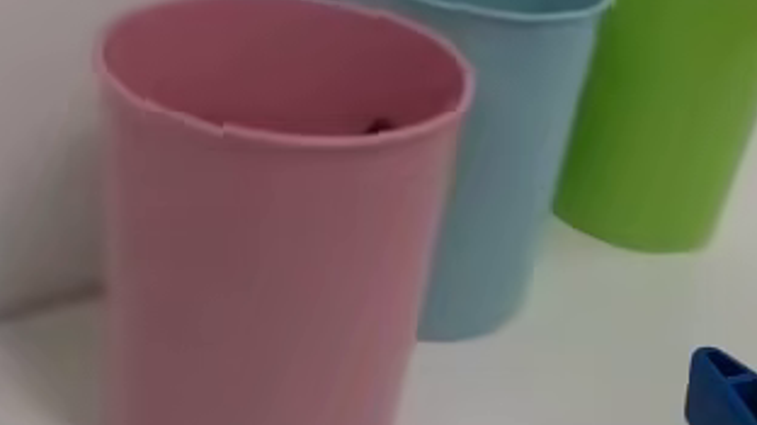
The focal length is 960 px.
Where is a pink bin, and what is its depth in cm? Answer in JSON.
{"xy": [253, 282], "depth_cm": 38.0}
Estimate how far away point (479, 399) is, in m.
0.56
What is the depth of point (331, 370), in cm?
41.0
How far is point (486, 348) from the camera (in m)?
0.61
